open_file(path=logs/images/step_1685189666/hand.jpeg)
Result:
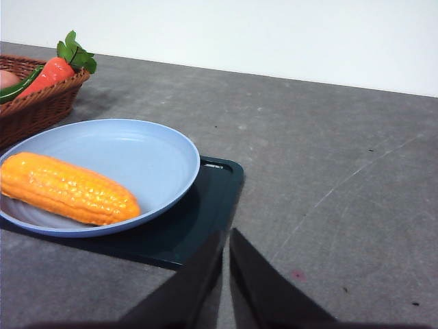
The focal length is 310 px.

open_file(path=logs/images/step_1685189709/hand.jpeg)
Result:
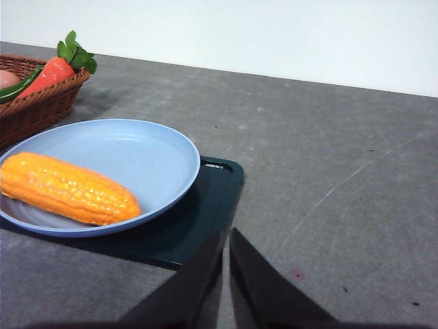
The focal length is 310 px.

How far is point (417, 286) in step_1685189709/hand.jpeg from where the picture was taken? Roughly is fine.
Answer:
10 inches
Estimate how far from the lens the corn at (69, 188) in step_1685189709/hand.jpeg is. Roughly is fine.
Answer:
10 inches
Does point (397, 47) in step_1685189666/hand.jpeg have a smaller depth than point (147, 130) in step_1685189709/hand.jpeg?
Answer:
No
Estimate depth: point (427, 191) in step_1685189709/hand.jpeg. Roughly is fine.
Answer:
14 inches
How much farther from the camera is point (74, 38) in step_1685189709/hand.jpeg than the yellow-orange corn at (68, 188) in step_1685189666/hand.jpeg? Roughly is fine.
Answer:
6 inches
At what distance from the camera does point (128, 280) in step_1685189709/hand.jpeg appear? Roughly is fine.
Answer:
9 inches
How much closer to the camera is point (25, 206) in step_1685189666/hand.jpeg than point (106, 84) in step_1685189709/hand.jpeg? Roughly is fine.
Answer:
12 inches
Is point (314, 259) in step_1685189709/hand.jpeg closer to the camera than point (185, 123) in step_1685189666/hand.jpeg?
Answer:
Yes
